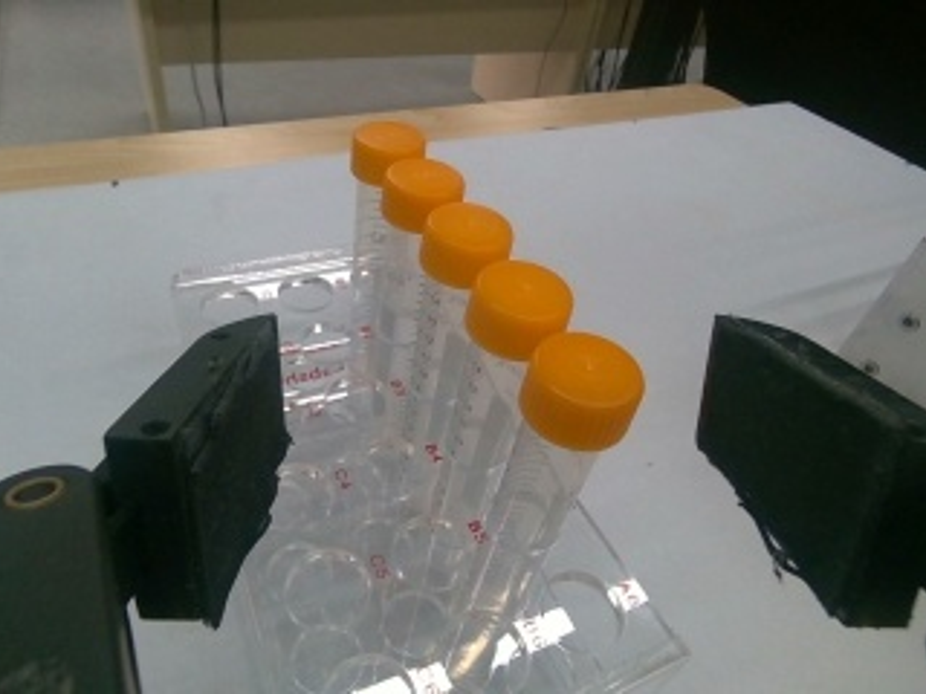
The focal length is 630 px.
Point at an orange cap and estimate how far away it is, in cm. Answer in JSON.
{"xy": [583, 383], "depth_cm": 10.9}
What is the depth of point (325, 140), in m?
0.476
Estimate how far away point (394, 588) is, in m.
0.134
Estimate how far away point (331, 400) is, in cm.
17.0
